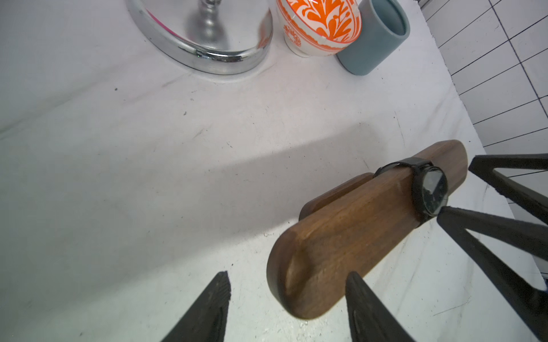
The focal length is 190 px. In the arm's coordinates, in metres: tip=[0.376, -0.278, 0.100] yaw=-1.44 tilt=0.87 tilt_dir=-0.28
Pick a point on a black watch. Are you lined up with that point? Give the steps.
Black watch: pixel (429, 188)
Where the gripper would land, going straight down: (279, 278)
Gap right in the image ≈ 0.129 m
Gap up in the image ≈ 0.056 m
Image right, in the arm's axes = (cos(yaw), sin(yaw)) = (cos(-1.44), sin(-1.44)) = (0.130, -0.991)
Image up, in the arm's axes = (-sin(yaw), cos(yaw)) = (0.991, 0.130)
Move = gap right × image right + gap up × image up = 0.129 × (0.130, -0.991) + 0.056 × (0.991, 0.130) = (0.072, -0.121) m
New position = tip + move = (0.376, -0.278) + (0.072, -0.121) = (0.448, -0.399) m
Distance to move = √(0.072² + (-0.121)²) = 0.141 m
Lined up (within 0.02 m)? 0.141 ≥ 0.02, so no
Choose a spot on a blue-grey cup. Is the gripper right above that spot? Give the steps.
Blue-grey cup: pixel (360, 56)
Where the gripper would land, going straight down: (279, 278)
Gap right in the image ≈ 0.143 m
Gap up in the image ≈ 0.247 m
Image right, in the arm's axes = (cos(yaw), sin(yaw)) = (cos(-1.44), sin(-1.44)) = (0.130, -0.991)
Image up, in the arm's axes = (-sin(yaw), cos(yaw)) = (0.991, 0.130)
Move = gap right × image right + gap up × image up = 0.143 × (0.130, -0.991) + 0.247 × (0.991, 0.130) = (0.263, -0.110) m
New position = tip + move = (0.376, -0.278) + (0.263, -0.110) = (0.639, -0.388) m
Distance to move = √(0.263² + (-0.110)²) = 0.285 m
Lined up (within 0.02 m)? 0.285 ≥ 0.02, so no
